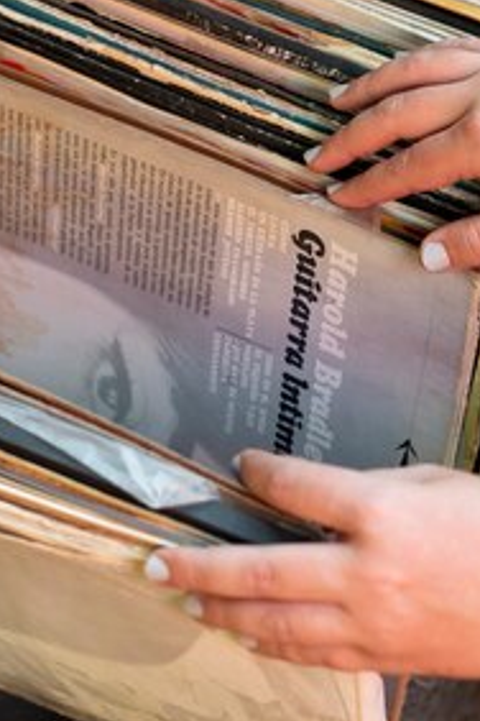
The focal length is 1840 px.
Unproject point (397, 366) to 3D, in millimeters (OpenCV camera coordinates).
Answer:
(88, 4, 1025)

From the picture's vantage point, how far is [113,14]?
1032 mm

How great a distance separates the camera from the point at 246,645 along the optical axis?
829mm

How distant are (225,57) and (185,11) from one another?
4cm

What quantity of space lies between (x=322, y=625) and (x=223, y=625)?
44 millimetres

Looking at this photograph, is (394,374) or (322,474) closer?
(322,474)

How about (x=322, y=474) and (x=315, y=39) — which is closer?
(x=322, y=474)

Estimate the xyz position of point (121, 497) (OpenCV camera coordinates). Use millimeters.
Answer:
(-53, 61, 837)

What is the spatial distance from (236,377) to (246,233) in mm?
103

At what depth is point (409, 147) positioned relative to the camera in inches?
38.3

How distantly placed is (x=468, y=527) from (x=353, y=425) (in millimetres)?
221

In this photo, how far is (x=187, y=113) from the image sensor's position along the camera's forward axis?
39.9 inches

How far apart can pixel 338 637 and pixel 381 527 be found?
5cm

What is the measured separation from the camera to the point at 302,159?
3.29 ft

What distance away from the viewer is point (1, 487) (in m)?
0.81

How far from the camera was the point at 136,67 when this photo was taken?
1022mm

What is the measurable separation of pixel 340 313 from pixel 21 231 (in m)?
0.21

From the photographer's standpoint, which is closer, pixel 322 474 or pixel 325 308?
pixel 322 474

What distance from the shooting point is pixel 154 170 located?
1033 mm

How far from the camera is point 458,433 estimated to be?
3.39 ft

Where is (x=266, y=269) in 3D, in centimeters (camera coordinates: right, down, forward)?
(1, -5, 103)
